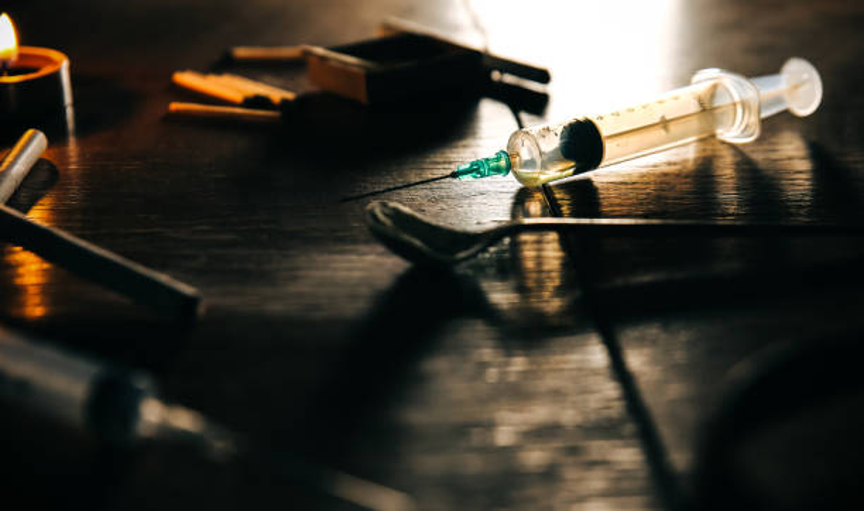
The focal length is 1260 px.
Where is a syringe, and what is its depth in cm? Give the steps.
Location: (654, 126)
Endpoints: (453, 177), (820, 81)
Size in pixels = √((820 − 453)² + (177 − 81)²) = 379 px
True size ≈ 9.8 cm
Depth = focal length × true size ÷ size in pixels = 1260 × 9.8 ÷ 379 = 32.6 cm
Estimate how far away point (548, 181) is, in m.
0.307
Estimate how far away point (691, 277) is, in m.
0.264
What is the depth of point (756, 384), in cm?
22.5
